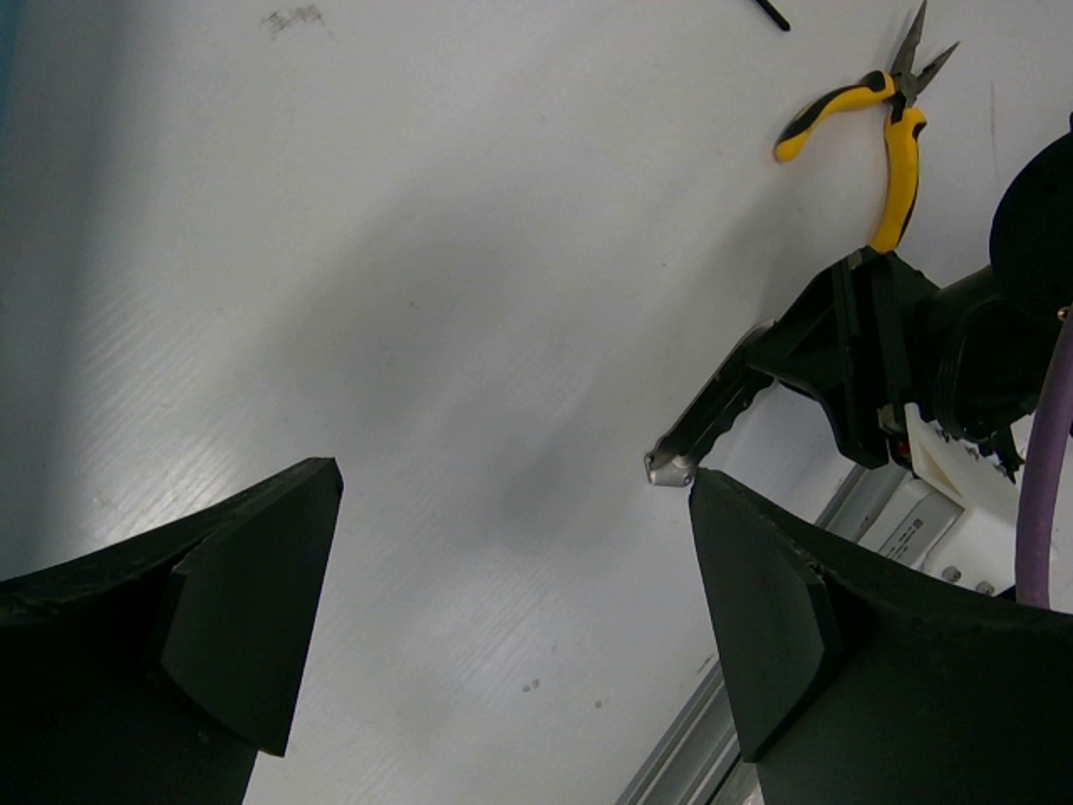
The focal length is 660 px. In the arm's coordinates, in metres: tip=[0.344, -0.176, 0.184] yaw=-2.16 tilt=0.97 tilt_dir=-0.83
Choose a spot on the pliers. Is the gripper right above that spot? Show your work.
Pliers: at (896, 88)
Going straight down, the gripper lands at: (404, 459)
Gap right in the image: about 0.289 m
Gap up in the image: about 0.228 m
Image right, in the arm's axes = (cos(yaw), sin(yaw)) = (cos(-2.16), sin(-2.16)) = (-0.556, -0.831)
Image up, in the arm's axes = (-sin(yaw), cos(yaw)) = (0.831, -0.556)
Move = gap right * image right + gap up * image up = 0.289 * (-0.556, -0.831) + 0.228 * (0.831, -0.556) = (0.029, -0.367) m
New position = tip + move = (0.344, -0.176) + (0.029, -0.367) = (0.373, -0.543) m
Distance to move = sqrt(0.029^2 + (-0.367)^2) = 0.368 m
Lined up (within 0.02 m)? 0.368 >= 0.02, so no
